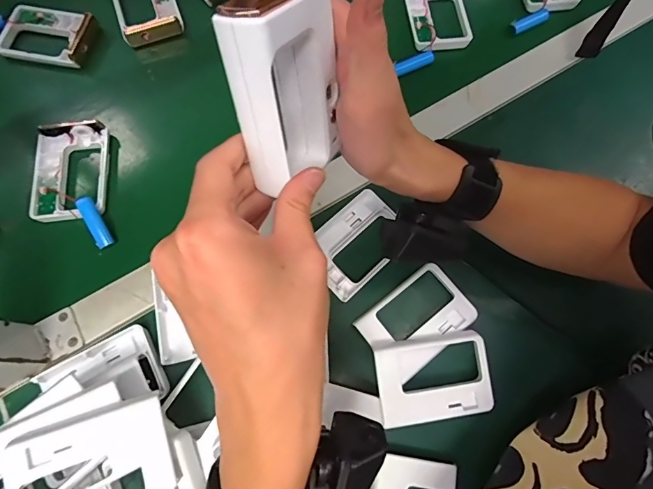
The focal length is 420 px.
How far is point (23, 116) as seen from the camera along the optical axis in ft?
1.53

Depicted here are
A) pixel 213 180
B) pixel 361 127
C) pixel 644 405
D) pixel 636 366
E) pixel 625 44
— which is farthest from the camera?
pixel 625 44

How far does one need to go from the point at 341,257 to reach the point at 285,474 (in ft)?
0.73

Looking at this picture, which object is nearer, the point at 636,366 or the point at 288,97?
the point at 288,97

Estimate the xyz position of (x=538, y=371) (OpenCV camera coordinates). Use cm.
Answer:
(19.3, 11.4, 37.6)

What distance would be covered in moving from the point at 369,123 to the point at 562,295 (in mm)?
247

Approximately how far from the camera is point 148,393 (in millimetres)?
309

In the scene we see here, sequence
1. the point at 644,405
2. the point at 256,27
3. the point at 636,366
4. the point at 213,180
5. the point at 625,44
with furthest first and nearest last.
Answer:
the point at 625,44, the point at 636,366, the point at 644,405, the point at 213,180, the point at 256,27

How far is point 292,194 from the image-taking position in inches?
8.16

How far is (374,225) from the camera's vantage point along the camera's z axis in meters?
0.39

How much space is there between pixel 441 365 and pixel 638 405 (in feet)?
0.47

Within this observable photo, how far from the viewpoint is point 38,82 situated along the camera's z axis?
474 millimetres

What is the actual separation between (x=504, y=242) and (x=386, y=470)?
0.20 metres

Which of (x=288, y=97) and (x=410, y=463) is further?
(x=410, y=463)

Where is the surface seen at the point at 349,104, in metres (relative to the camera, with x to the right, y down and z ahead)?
(0.011, -0.069, 0.200)

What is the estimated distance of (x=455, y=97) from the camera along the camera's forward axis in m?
0.45

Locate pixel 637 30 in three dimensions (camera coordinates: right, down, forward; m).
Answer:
(0.366, -0.253, 0.461)

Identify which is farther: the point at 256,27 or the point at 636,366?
the point at 636,366

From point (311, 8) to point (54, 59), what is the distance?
16.19 inches

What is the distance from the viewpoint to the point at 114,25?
477mm

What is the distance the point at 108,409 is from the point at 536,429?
0.981 feet

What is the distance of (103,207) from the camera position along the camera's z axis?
0.41 metres

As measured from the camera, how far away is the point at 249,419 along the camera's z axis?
0.608 ft
